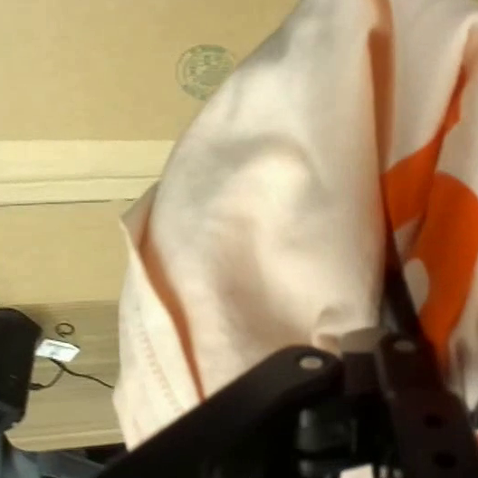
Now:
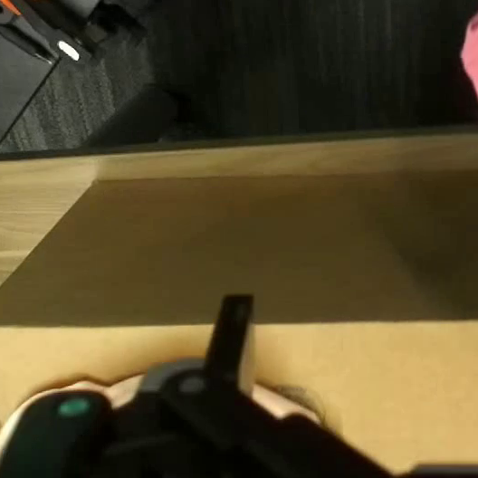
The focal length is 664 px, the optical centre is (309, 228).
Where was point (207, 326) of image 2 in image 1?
out of view
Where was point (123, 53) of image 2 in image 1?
out of view
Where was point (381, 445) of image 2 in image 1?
hidden
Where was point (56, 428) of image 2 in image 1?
on the gripper
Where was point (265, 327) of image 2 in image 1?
out of view
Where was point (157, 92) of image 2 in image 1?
out of view
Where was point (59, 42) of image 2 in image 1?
out of view
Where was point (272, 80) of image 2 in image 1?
out of view
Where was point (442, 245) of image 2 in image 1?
out of view
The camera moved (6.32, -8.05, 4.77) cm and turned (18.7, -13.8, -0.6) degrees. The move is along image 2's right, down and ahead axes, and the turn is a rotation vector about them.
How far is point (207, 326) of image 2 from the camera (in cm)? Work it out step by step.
Same point in image 1: out of view, so can't triangulate
Depth by eye ≈ 45.5 cm
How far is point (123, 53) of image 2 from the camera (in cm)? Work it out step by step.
Same point in image 1: out of view, so can't triangulate
Depth by eye ≈ 141.5 cm
